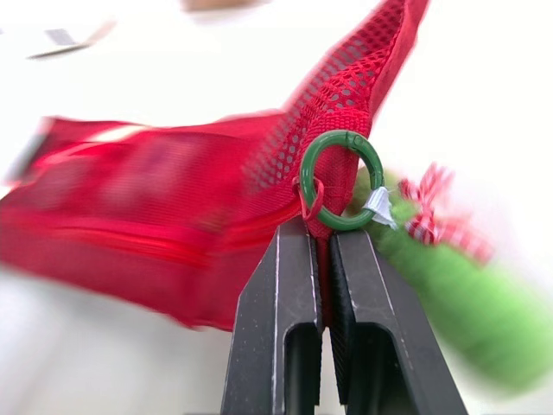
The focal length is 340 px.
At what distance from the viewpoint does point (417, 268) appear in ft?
0.272

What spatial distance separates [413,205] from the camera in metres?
0.088

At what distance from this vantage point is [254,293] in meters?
0.065

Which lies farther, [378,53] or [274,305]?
[378,53]

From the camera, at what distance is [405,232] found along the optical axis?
84mm

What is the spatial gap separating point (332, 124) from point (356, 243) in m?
0.037

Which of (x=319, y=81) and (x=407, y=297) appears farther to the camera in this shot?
(x=319, y=81)

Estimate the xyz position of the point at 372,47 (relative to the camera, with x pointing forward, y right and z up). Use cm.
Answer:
(11.3, 3.2, 5.5)

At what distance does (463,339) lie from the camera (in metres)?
0.079

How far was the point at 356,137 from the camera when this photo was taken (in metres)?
0.082

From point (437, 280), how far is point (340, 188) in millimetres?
33

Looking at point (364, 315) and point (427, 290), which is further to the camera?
point (427, 290)

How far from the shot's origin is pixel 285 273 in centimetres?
6.6

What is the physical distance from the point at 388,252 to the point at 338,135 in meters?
0.032

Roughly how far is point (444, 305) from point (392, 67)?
0.242 feet

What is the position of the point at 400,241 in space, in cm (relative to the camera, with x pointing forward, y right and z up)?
(8.4, 3.0, -0.8)

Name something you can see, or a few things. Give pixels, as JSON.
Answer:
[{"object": "green ring", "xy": [342, 179]}]

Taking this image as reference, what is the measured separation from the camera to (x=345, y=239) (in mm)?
75
